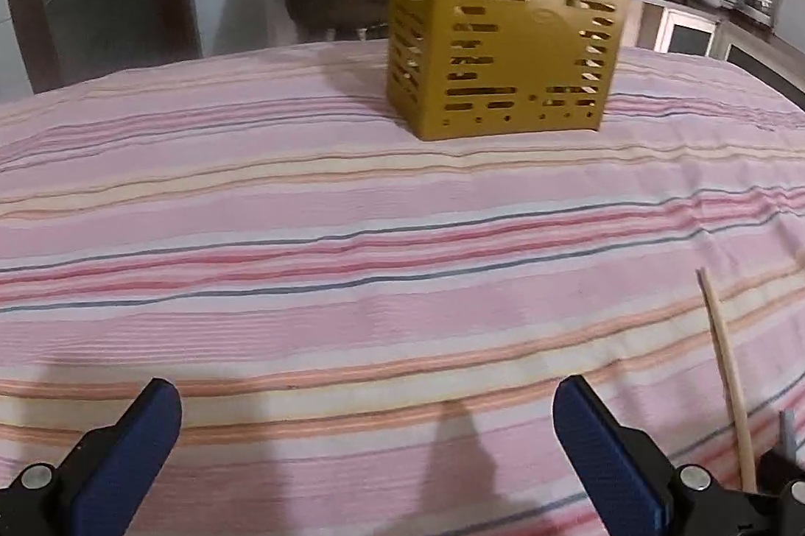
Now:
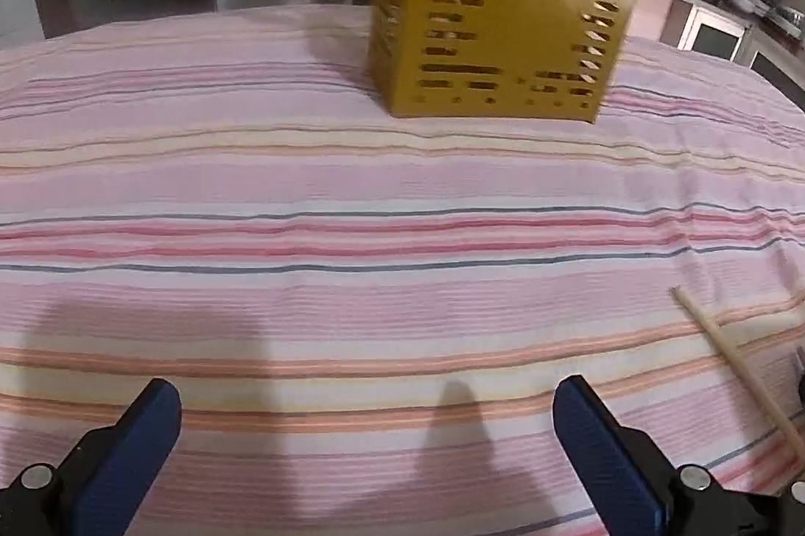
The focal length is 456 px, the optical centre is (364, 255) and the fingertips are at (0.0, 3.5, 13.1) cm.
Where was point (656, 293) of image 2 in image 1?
[680, 272]
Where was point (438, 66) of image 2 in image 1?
[460, 90]
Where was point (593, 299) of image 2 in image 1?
[627, 282]
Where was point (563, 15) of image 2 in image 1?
[566, 33]
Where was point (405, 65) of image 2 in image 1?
[432, 92]
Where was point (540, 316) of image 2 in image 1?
[588, 301]
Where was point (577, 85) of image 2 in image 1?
[582, 97]
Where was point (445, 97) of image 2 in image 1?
[468, 118]
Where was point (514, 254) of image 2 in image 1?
[555, 250]
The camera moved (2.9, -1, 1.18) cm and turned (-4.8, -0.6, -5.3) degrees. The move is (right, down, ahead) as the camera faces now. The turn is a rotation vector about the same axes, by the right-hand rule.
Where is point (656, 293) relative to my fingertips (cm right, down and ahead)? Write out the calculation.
Same point in image 1: (680, 272)
Lens distortion: too large to triangulate
Depth by eye ~ 18.4 cm
Right of the camera ~ 13.9 cm
Down from the camera ~ 1.8 cm
Offset = (right, down, depth) - fingertips = (13.9, 1.8, 18.4) - (0.0, 3.5, 13.1) = (13.9, -1.7, 5.3) cm
If I closed now, would that point be between the fingertips? no
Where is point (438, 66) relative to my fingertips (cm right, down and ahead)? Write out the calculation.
Same point in image 1: (460, 90)
Lens distortion: small
Corrected for the turn = (460, 90) rotated by (4.8, 0.6, 5.3) degrees = (486, 55)
Disparity in x = 486 - 438 = 48 px
Pixels from centre = 486 - 364 = 122 px
Depth = (focal length * move right - pixels from centre * move ahead) / disparity = (456 * 2.9 - 122 * 1.18) / 48 = (1322.4 - 143.96) / 48 = 1178.44 / 48 = 24.6 cm
Right of the camera ~ 4.3 cm
Down from the camera ~ -11.0 cm
Offset = (right, down, depth) - fingertips = (4.3, -11.0, 24.6) - (0.0, 3.5, 13.1) = (4.3, -14.5, 11.5) cm
If I closed now, would that point be between the fingertips? no
